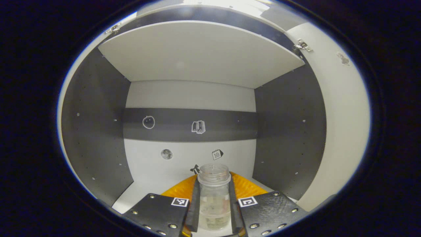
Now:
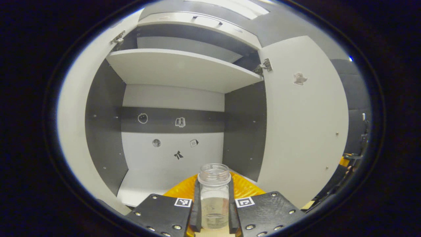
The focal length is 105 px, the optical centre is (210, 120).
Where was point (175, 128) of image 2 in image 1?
[191, 135]
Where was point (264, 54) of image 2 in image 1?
[291, 35]
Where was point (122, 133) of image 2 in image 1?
[125, 141]
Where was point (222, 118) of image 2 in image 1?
[253, 120]
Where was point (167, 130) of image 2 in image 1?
[180, 138]
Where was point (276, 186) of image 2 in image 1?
out of view
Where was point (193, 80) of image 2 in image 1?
[212, 69]
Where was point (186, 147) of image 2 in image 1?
[207, 160]
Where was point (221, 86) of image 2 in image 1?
[249, 77]
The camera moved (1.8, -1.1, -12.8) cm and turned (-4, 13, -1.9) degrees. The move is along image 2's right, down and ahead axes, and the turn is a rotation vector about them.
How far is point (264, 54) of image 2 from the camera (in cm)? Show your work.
In image 1: (291, 35)
Lens distortion: too large to triangulate
Estimated depth ~ 28.8 cm
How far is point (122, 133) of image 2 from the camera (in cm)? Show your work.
In image 1: (125, 141)
Lens distortion: too large to triangulate
Estimated depth ~ 33.6 cm
